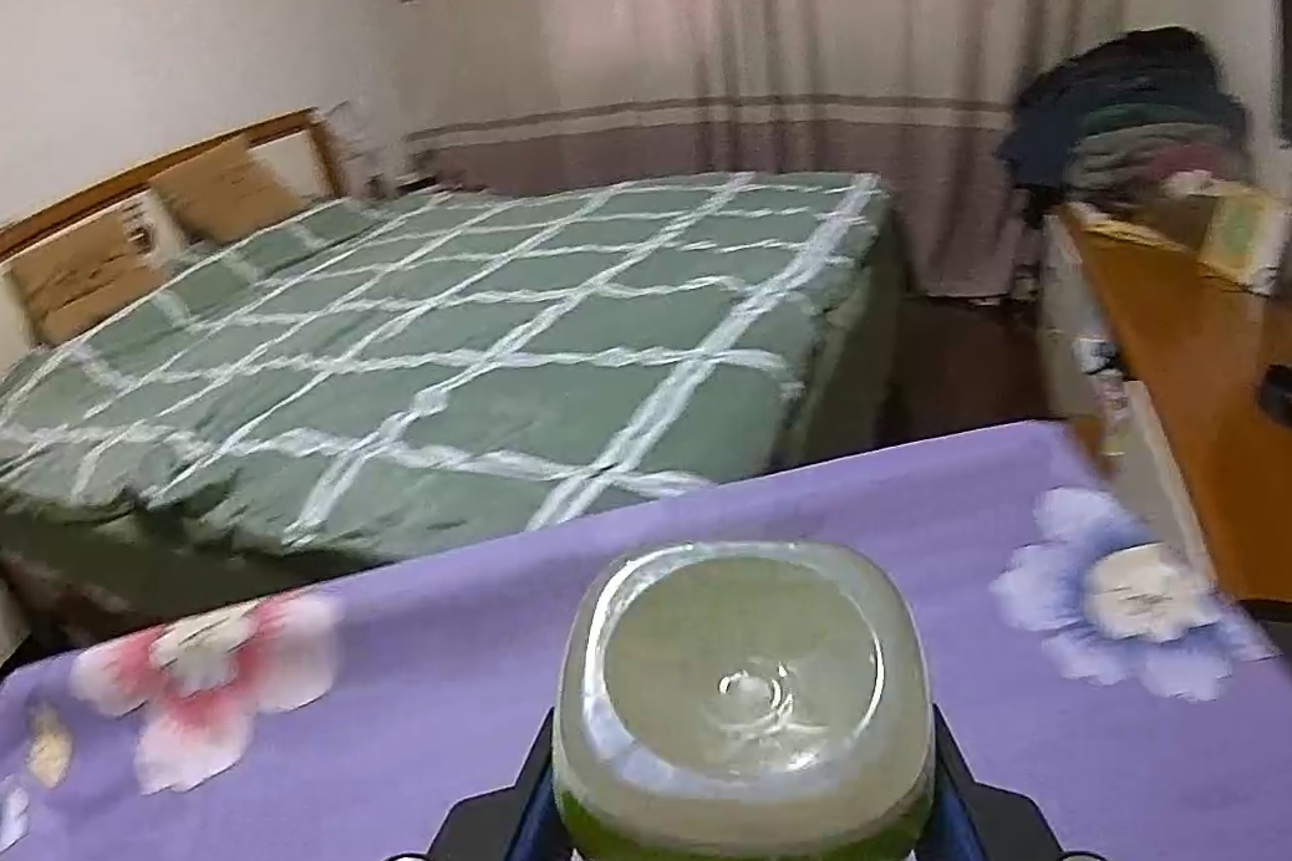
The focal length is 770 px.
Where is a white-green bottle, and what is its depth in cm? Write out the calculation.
Location: (742, 726)
Edges: (554, 773), (930, 773)
Size in pixels = 930 - 554 = 376 px
Actual size ≈ 4.6 cm
Depth = focal length * actual size / size in pixels = 770 * 4.6 / 376 = 9.4 cm
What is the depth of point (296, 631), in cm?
31.8
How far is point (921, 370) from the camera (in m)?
2.326
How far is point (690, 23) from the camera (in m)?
2.391
